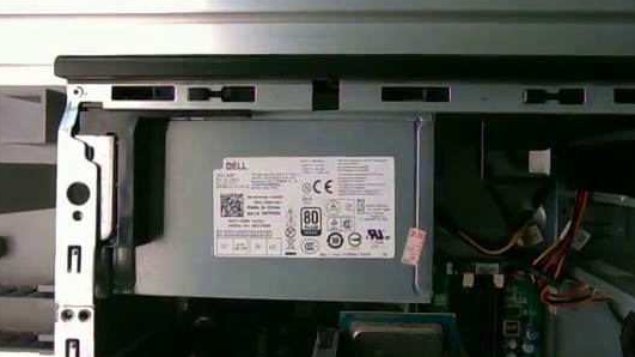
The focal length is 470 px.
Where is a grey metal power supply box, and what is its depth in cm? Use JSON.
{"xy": [286, 206], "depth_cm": 20.1}
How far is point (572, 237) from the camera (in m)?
0.291
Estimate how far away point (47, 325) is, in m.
0.363
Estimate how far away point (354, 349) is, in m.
0.145
